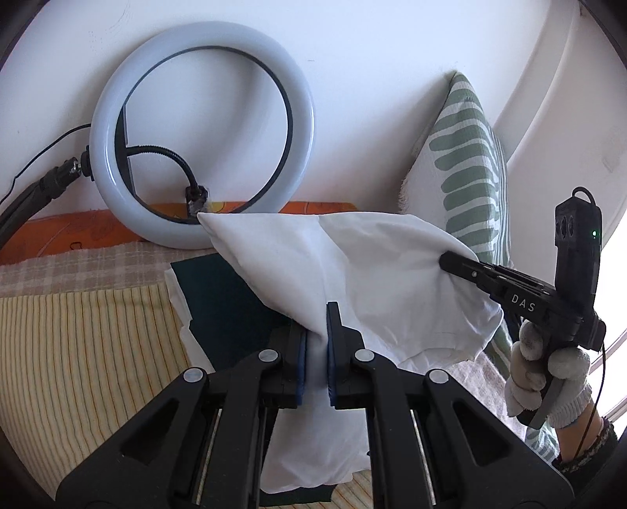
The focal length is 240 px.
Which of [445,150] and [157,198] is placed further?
[445,150]

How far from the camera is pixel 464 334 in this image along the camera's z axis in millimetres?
187

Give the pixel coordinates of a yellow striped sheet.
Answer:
(90, 352)

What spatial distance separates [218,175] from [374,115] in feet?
0.916

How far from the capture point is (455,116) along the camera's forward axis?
0.381 metres

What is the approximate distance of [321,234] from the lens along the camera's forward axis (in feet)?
0.541

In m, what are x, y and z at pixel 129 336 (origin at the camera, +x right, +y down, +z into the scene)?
(-0.154, 0.073, 0.147)

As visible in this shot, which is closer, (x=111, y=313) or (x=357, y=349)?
(x=357, y=349)

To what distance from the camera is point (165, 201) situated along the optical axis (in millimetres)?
266

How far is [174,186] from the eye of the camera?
26.0 cm

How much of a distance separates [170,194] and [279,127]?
0.540 ft

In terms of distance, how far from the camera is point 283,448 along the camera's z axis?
0.077 meters

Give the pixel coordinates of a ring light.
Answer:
(203, 132)

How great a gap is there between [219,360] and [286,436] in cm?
6.6

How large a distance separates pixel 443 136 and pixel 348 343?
1.575ft

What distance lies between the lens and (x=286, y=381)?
0.222 feet

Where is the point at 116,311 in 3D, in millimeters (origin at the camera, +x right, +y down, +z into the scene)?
(-173, 55, 154)

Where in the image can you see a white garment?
(372, 282)

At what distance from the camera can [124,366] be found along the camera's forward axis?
129 mm

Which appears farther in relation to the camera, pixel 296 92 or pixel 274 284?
pixel 296 92
